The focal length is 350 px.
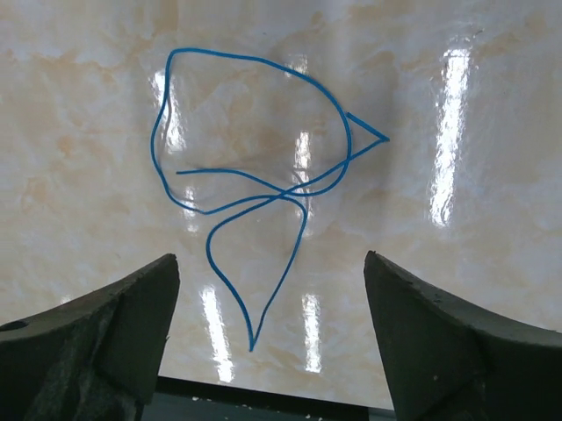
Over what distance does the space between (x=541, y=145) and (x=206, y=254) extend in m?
0.199

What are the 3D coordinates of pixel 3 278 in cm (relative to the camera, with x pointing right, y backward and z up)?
(-23.9, -29.4, -5.6)

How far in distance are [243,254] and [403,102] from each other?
132 mm

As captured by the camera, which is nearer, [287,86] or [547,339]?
[547,339]

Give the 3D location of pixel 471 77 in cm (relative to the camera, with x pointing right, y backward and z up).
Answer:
(8.9, -15.8, 6.3)

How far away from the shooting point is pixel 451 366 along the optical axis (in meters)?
0.077

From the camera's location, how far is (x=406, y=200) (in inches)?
7.46

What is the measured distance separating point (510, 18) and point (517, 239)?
0.358 feet

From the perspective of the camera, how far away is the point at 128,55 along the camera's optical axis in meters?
0.188

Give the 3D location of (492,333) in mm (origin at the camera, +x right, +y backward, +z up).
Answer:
(43, -69, -24)

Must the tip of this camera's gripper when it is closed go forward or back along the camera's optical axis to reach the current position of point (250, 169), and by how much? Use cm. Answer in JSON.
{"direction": "forward", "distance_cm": 5.2}

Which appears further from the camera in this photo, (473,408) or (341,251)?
(341,251)

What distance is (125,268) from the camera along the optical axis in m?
0.257

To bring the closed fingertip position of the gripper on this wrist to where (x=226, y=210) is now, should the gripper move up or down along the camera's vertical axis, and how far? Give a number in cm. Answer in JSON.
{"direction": "up", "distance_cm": 2.2}

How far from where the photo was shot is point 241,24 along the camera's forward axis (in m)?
0.170

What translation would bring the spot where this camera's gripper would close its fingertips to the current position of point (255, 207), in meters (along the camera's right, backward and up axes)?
(-0.012, -0.063, 0.024)

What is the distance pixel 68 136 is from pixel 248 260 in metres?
0.141

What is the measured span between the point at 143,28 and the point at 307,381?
0.862ft

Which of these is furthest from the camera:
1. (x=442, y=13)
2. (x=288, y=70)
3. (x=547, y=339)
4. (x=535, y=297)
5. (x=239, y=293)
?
(x=239, y=293)

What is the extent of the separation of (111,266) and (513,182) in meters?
0.267

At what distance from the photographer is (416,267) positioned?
0.672ft

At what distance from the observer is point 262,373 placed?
274mm

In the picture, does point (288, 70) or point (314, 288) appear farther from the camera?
point (314, 288)

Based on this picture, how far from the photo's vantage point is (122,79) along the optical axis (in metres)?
0.195

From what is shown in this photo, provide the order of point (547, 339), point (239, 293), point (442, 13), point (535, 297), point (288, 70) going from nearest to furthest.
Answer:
point (547, 339), point (442, 13), point (288, 70), point (535, 297), point (239, 293)

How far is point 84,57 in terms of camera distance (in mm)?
194

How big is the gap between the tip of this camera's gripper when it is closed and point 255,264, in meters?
0.083
